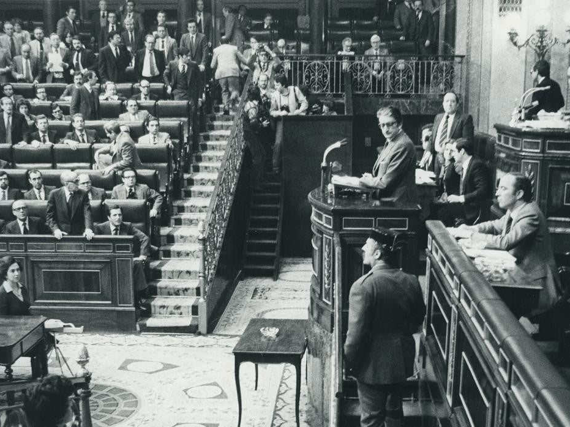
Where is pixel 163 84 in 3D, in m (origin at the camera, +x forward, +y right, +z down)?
(10.88, -1.97, -2.08)

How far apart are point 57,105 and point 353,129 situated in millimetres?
4591

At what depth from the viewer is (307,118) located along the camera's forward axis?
1009 centimetres

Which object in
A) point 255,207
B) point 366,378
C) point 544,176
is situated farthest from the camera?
point 255,207

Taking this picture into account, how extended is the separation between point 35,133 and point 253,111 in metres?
3.08

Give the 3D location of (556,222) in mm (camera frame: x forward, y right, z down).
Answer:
(5901, 2374, 83)

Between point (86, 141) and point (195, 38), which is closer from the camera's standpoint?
point (86, 141)

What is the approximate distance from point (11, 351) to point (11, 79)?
758cm

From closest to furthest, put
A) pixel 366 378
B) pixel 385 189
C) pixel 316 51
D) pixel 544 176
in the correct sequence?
pixel 366 378 → pixel 385 189 → pixel 544 176 → pixel 316 51

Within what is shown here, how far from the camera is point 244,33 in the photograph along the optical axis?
43.1 feet

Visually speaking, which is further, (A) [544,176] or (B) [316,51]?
(B) [316,51]

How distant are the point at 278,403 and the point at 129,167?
12.9 feet

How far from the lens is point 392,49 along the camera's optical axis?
1251 cm

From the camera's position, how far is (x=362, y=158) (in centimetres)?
1112

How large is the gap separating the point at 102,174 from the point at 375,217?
441 centimetres

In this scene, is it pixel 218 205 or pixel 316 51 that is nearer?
pixel 218 205

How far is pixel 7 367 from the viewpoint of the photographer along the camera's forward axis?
16.7 ft

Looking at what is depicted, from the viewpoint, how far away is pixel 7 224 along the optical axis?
7.41 metres

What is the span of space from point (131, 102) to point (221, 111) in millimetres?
2591

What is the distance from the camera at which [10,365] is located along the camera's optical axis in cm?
503

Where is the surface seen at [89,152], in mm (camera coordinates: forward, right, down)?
(8782, -2544, -793)

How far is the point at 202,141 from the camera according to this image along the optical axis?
1053 cm

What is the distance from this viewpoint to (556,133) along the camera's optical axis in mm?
5714
